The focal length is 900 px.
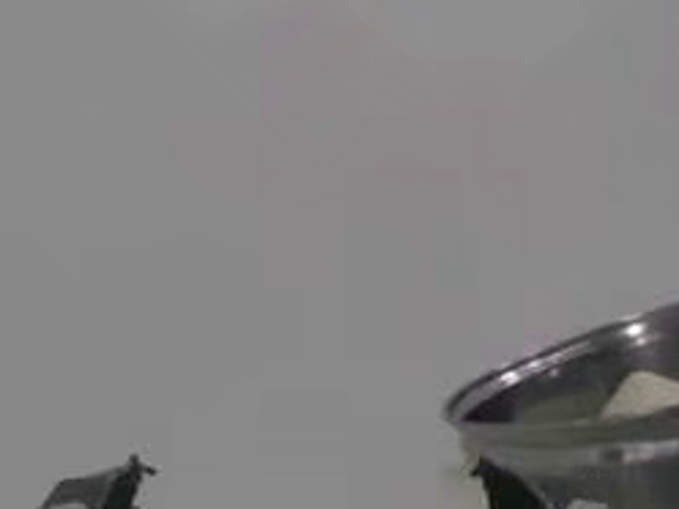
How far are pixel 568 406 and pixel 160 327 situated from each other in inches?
11.69

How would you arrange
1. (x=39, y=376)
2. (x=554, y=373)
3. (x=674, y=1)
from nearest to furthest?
(x=554, y=373)
(x=39, y=376)
(x=674, y=1)

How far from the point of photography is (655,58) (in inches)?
28.19

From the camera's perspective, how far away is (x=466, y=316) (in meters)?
0.692

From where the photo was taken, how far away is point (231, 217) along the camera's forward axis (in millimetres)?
667

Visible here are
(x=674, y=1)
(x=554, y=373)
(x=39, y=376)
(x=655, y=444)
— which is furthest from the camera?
(x=674, y=1)

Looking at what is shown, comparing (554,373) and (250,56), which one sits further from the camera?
(250,56)

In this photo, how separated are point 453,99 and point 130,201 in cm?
25.4

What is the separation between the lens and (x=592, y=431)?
337mm

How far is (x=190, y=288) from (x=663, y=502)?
0.412 meters

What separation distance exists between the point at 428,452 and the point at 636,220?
0.785 feet

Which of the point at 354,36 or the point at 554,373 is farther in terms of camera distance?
the point at 354,36

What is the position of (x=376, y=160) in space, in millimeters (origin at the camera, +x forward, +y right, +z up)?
(684, 26, 71)

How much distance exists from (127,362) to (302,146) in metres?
0.207

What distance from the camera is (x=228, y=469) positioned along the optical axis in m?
0.666

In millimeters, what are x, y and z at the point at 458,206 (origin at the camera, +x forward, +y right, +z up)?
(693, 88, 36)

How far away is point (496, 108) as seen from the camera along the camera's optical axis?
698mm

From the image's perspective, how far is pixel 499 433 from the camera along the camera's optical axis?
0.371 metres

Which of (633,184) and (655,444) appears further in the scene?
(633,184)

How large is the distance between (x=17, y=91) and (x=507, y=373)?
399mm

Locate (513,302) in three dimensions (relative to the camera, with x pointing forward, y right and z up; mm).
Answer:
(698, 130, -37)

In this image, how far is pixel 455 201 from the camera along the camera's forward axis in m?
0.692

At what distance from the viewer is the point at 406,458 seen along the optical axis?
0.686 meters
